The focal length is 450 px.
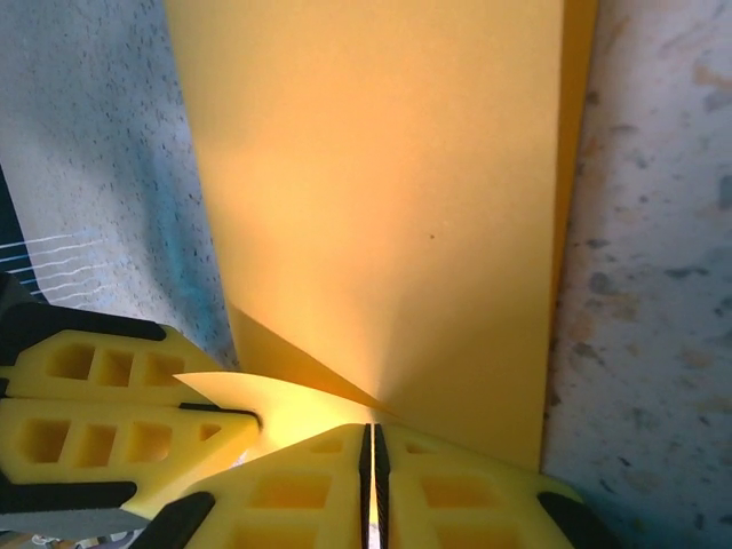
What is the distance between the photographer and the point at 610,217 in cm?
5.1

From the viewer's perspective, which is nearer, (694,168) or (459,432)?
(694,168)

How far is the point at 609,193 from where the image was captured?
0.051 meters

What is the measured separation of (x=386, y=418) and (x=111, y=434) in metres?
0.074

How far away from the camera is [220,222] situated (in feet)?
0.396

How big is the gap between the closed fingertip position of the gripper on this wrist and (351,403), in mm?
10

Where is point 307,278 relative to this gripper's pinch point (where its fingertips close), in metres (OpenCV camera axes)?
(-0.014, -0.035, 0.004)

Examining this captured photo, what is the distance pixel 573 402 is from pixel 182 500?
5.5 cm

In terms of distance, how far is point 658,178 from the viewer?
4.7 centimetres

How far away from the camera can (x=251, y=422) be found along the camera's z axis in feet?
0.423

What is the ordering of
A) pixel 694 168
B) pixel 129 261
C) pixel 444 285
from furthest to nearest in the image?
pixel 129 261
pixel 444 285
pixel 694 168

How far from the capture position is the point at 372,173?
7.3 centimetres

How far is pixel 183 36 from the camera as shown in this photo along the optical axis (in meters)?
0.107

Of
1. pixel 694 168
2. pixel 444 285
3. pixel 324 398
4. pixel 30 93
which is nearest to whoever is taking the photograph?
pixel 694 168

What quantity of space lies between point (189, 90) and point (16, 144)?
383 mm

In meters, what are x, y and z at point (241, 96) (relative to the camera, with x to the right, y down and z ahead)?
(-0.027, -0.039, 0.095)

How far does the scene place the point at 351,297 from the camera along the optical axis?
87mm

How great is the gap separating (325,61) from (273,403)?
0.085 metres

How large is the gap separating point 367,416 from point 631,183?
6.7 cm

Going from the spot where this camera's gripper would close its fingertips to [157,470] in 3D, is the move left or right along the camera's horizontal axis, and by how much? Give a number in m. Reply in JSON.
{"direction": "left", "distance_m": 0.054}

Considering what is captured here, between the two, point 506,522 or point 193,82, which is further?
point 193,82

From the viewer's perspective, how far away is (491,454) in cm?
7.3

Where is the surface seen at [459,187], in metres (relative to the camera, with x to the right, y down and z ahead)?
(0.013, -0.013, 0.062)

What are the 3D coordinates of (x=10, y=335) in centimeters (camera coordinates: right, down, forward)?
(-9.2, 1.5, 11.4)

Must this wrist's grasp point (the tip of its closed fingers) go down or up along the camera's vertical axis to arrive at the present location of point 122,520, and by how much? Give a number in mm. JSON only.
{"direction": "down", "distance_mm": 26}

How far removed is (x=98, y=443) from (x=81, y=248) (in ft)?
0.735

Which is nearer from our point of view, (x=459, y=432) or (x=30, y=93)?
(x=459, y=432)
